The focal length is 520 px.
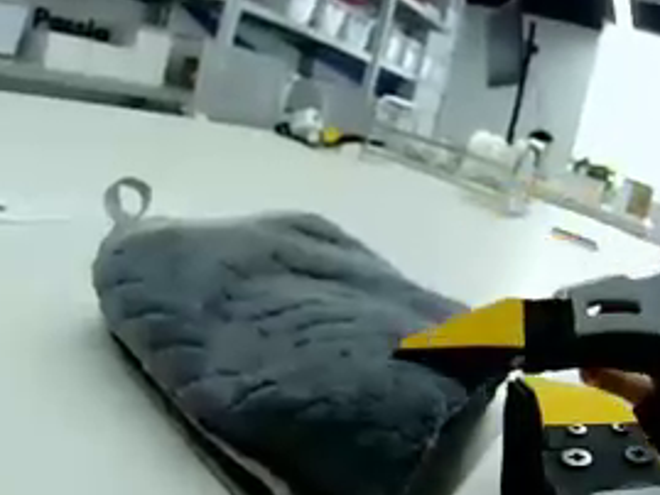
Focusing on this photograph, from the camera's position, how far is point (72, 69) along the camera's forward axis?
2.051 meters

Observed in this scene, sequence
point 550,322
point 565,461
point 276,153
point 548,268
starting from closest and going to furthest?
point 565,461 → point 550,322 → point 548,268 → point 276,153

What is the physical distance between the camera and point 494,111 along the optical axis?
5.504 m

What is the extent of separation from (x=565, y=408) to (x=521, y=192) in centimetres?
117.8

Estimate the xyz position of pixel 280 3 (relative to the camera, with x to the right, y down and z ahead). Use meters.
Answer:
(-0.253, -1.460, 2.892)

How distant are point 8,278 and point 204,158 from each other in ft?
1.740

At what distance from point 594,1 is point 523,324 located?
236.87 inches

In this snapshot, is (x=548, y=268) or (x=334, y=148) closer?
(x=548, y=268)

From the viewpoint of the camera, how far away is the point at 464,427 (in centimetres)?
25.9

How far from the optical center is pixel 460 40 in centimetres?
563.9

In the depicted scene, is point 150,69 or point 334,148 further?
point 150,69

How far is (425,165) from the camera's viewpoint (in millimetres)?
1489

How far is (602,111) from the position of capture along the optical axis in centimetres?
524.7

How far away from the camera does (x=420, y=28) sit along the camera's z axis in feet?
15.866

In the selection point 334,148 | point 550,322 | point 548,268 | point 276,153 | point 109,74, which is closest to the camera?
point 550,322

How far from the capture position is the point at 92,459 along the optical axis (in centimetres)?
15.9

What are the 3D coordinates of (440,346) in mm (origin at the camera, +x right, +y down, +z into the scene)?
(44, 39, 201)

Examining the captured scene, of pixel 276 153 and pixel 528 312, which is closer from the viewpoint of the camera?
pixel 528 312

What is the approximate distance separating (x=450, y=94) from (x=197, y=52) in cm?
374.1

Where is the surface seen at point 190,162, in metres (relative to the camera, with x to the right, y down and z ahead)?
(-0.191, -0.115, 0.688)

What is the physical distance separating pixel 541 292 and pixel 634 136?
18.443ft

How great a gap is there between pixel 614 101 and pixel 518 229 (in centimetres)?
527.7

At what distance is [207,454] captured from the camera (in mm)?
186
